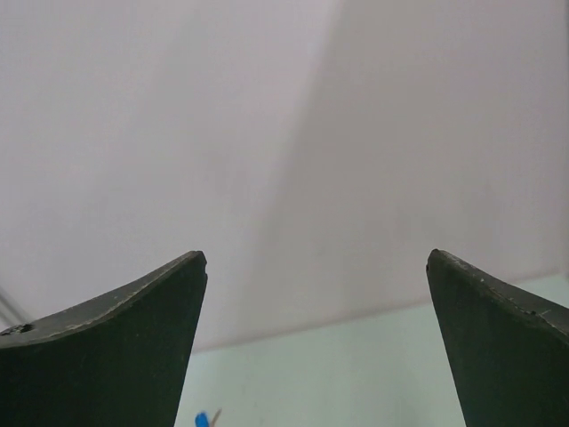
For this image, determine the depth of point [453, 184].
Point [453, 184] has a depth from the camera of 620 millimeters.
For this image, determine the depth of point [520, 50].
Point [520, 50] has a depth from the camera of 509 millimeters.
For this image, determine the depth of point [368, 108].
Point [368, 108] has a depth from the camera of 583 millimeters.
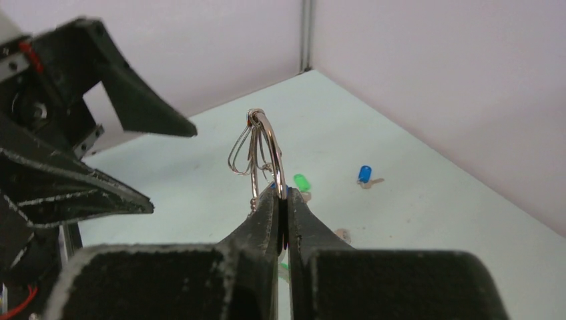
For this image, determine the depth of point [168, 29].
Point [168, 29] has a depth from the camera of 644 millimeters.
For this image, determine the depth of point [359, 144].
Point [359, 144] has a depth from the camera of 664 millimeters.
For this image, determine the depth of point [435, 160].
Point [435, 160] has a depth from the camera of 626 millimeters.
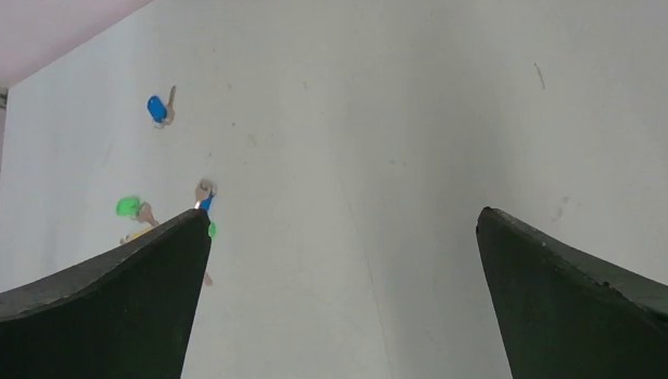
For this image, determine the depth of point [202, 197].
Point [202, 197] has a depth from the camera of 552 millimeters.
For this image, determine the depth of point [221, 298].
Point [221, 298] has a depth from the camera of 516 millimeters.
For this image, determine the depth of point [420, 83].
Point [420, 83] has a depth from the camera of 437 millimeters.
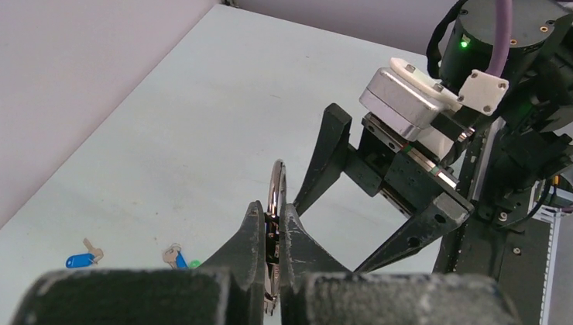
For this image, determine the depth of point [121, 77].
Point [121, 77] has a depth from the camera of 725 millimeters.
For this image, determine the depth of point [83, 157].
Point [83, 157] has a depth from the camera of 662 millimeters.
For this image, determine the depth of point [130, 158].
Point [130, 158] has a depth from the camera of 654 millimeters.
